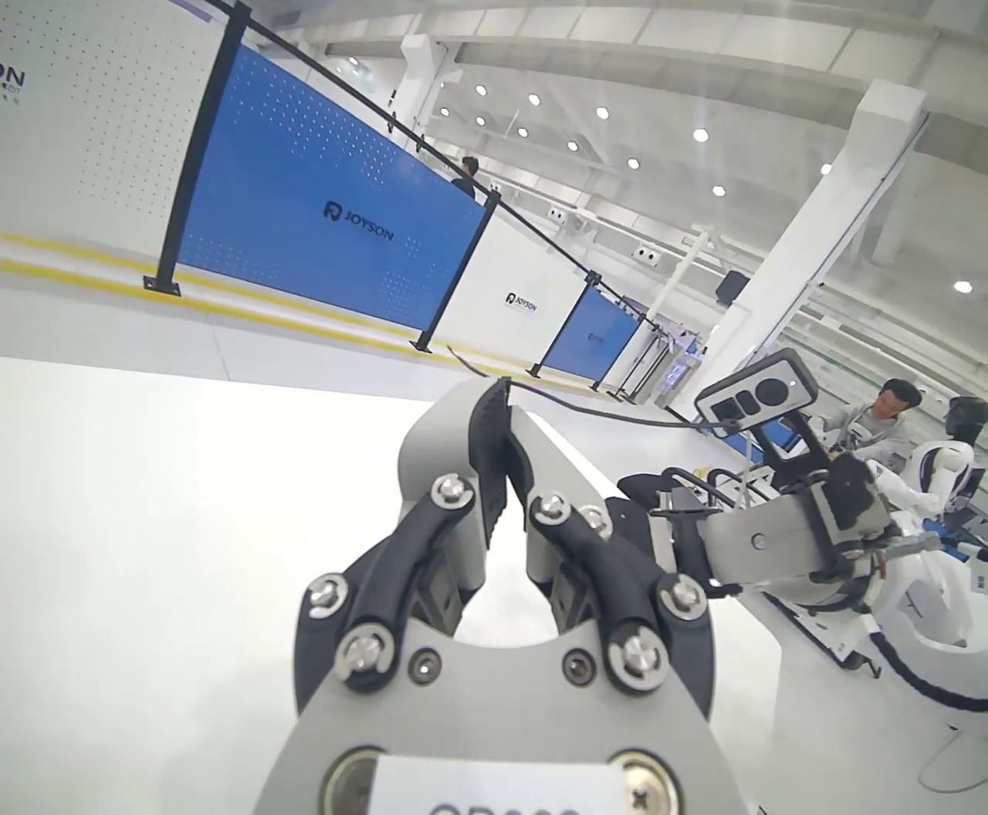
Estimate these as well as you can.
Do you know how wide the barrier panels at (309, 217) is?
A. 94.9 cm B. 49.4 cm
A. 94.9 cm
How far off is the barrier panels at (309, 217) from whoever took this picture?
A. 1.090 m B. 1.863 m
B. 1.863 m
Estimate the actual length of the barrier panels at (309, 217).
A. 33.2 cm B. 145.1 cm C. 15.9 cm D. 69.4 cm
B. 145.1 cm
